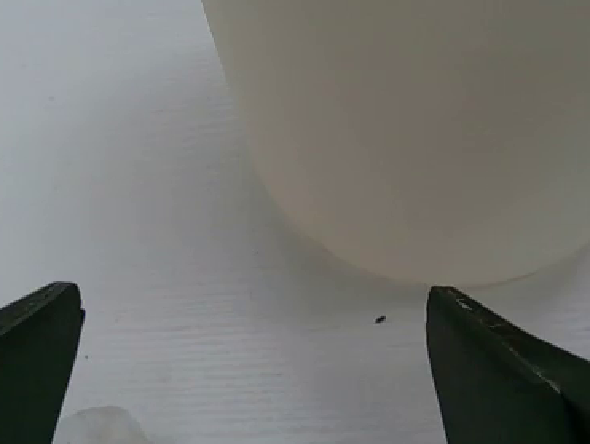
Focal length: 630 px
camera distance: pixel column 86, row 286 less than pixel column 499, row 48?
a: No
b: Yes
a
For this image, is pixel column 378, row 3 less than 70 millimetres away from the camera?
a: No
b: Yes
a
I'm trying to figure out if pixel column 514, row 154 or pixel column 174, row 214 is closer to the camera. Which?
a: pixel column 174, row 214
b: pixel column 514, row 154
b
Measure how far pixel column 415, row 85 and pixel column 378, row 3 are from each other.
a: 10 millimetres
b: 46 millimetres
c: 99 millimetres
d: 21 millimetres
d
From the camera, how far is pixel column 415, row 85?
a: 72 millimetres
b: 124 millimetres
b
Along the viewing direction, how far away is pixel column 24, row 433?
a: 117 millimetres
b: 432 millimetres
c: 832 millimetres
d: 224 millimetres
a
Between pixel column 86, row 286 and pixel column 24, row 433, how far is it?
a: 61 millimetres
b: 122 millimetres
b
